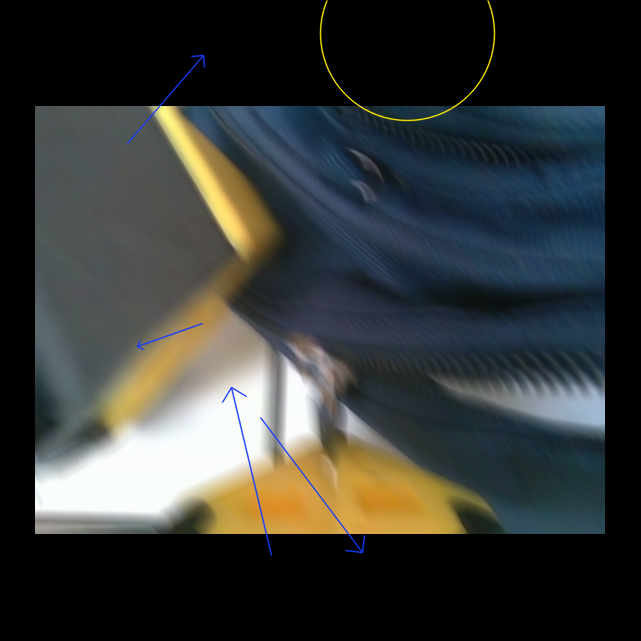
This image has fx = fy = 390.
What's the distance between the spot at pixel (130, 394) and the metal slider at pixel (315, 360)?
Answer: 1.6 in
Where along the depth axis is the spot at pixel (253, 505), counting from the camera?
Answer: 2.7 in
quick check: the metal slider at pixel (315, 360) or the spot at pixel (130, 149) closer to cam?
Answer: the spot at pixel (130, 149)
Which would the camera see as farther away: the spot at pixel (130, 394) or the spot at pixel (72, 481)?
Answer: the spot at pixel (72, 481)
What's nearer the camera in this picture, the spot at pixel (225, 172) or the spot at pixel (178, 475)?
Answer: the spot at pixel (225, 172)
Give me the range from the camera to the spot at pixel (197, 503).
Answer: 2.5 in
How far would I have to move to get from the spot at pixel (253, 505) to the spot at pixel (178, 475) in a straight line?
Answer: 3.1 in
